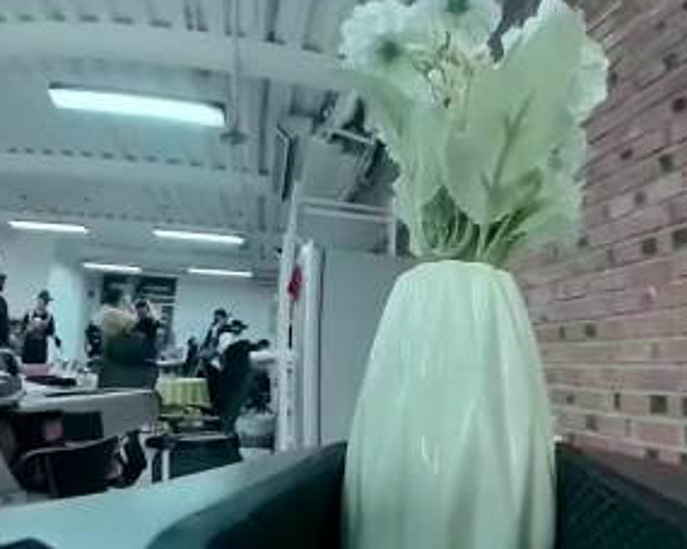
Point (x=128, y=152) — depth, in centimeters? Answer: Approximately 357.6 centimeters
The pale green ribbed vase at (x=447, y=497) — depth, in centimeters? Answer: Approximately 7.1 centimeters
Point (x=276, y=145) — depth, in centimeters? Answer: Approximately 289.1 centimeters
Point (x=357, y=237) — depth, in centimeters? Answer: Approximately 233.7 centimeters
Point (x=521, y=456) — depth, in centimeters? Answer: Approximately 7.3 centimeters
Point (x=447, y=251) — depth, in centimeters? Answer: Approximately 9.7 centimeters
